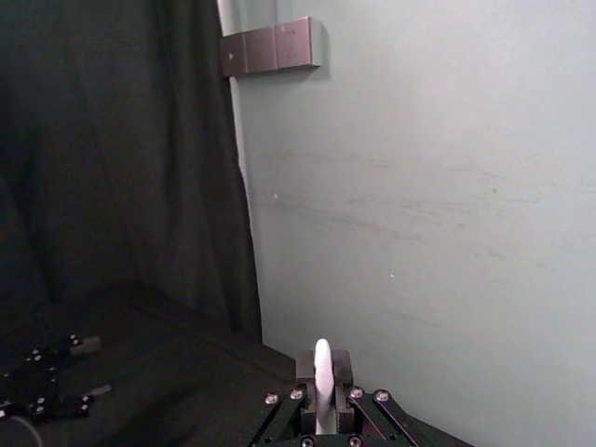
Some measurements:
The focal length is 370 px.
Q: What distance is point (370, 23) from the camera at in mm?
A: Measured from the camera, point (370, 23) is 676 millimetres away.
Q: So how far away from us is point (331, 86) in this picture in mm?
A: Looking through the camera, point (331, 86) is about 762 millimetres away.
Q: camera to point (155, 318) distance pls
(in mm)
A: The distance from the camera to point (155, 318) comes out to 752 millimetres.
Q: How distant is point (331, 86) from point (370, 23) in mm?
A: The straight-line distance between point (370, 23) and point (331, 86) is 136 millimetres.
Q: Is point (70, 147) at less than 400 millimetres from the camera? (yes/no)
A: No
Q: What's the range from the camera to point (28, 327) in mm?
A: The range from the camera to point (28, 327) is 754 millimetres.
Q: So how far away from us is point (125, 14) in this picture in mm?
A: Point (125, 14) sits 778 millimetres from the camera.
